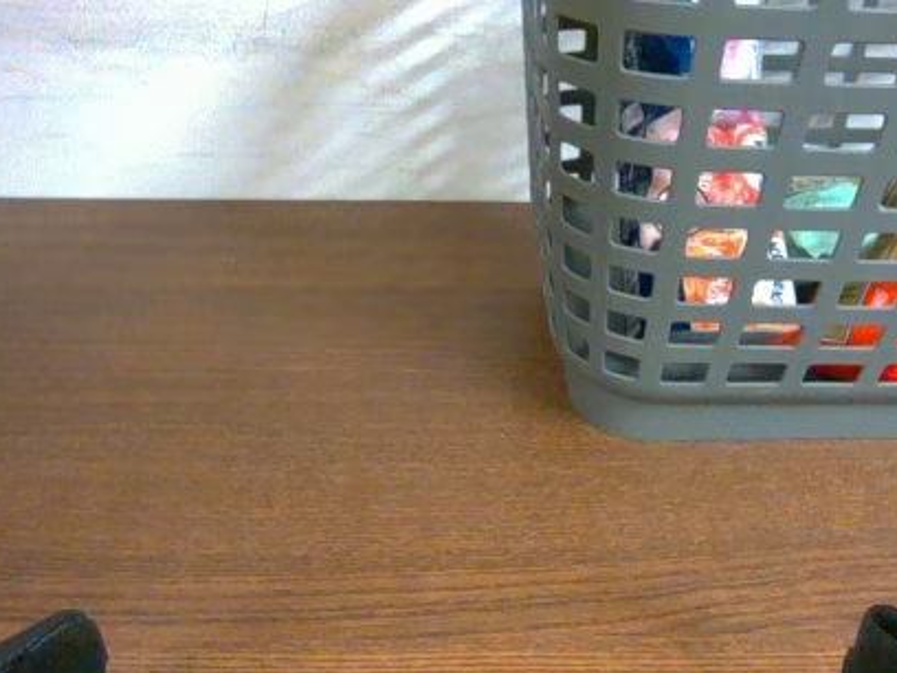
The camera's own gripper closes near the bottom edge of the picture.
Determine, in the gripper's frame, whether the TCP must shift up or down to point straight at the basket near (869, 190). up
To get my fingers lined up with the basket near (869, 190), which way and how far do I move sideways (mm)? right by 136 mm
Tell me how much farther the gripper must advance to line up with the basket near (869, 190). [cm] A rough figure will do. 20 cm
